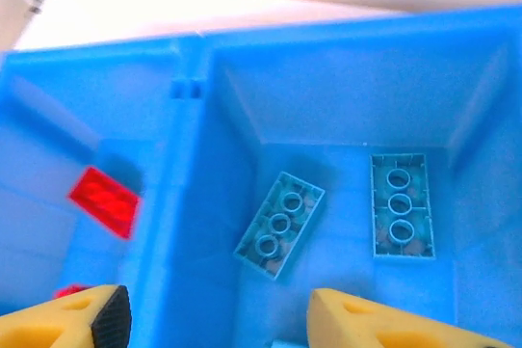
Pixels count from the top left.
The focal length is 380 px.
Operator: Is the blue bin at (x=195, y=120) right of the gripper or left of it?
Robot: Left
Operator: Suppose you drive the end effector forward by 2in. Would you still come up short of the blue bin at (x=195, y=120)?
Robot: Yes
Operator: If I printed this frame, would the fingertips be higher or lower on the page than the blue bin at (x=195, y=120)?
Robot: Lower
